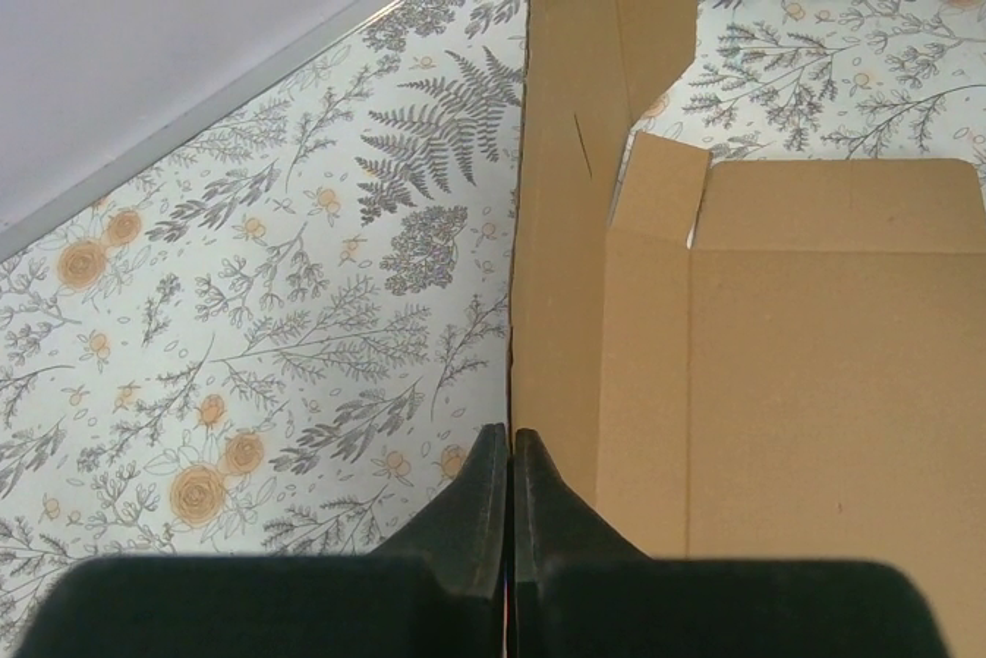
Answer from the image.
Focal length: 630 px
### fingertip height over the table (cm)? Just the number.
24.1

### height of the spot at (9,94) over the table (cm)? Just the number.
6.9

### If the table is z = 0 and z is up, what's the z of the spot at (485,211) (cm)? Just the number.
0.0

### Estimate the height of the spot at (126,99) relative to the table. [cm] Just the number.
2.2

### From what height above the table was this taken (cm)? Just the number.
38.9

